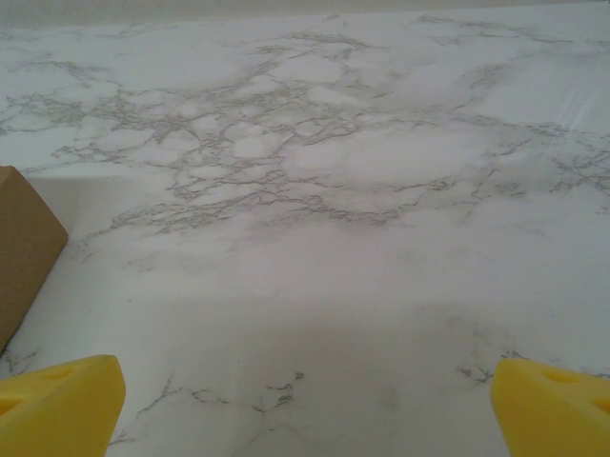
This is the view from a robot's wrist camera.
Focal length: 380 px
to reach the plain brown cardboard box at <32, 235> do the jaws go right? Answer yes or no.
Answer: No
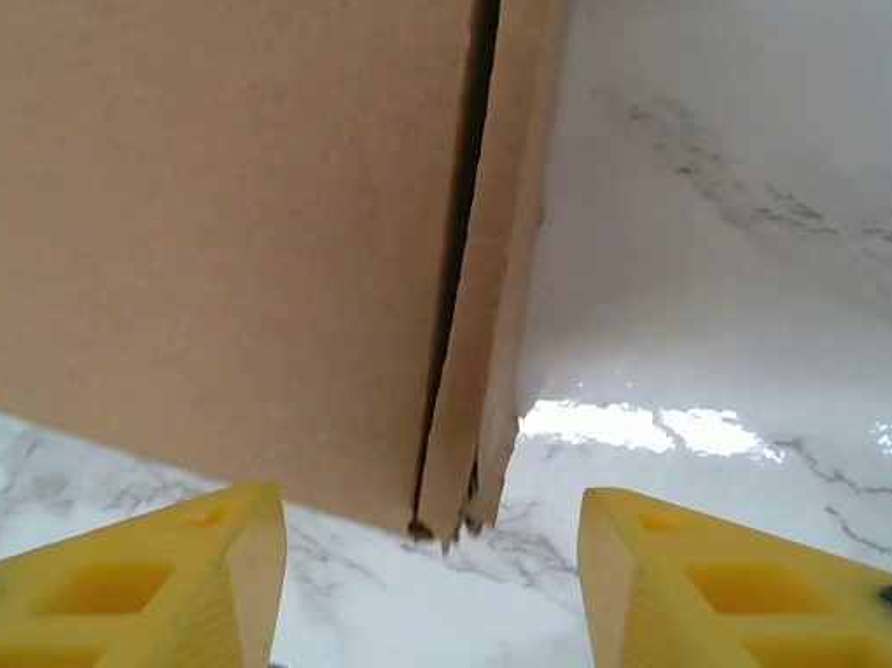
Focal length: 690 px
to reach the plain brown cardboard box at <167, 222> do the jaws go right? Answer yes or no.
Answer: No
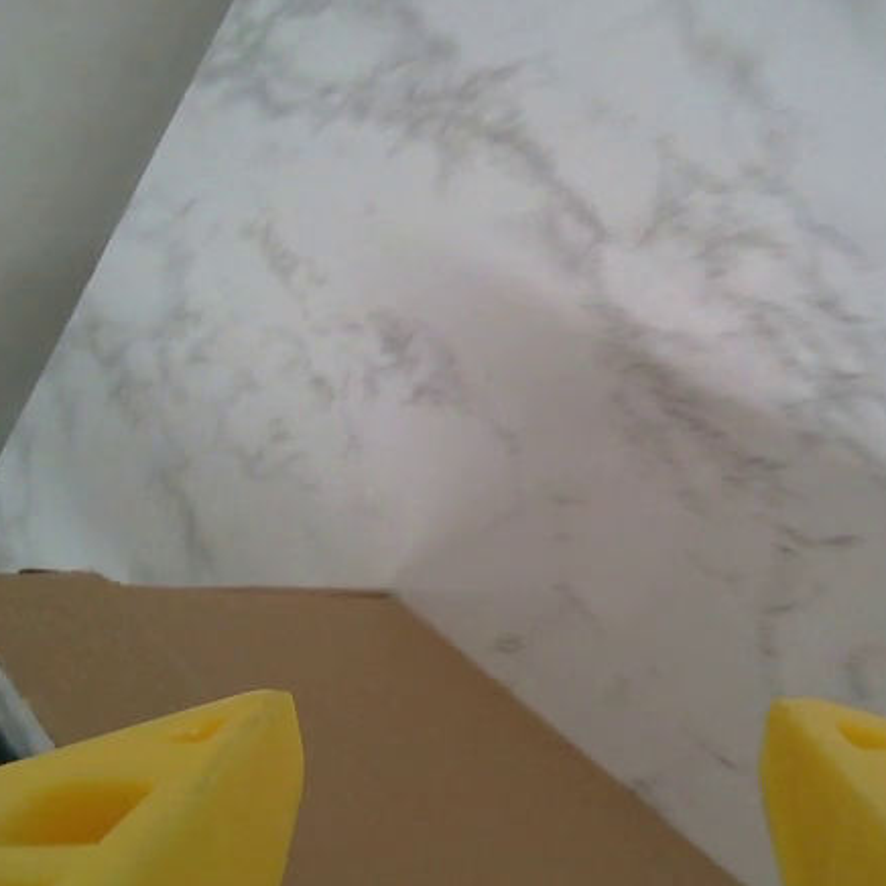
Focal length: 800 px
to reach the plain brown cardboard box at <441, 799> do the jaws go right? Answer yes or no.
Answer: No
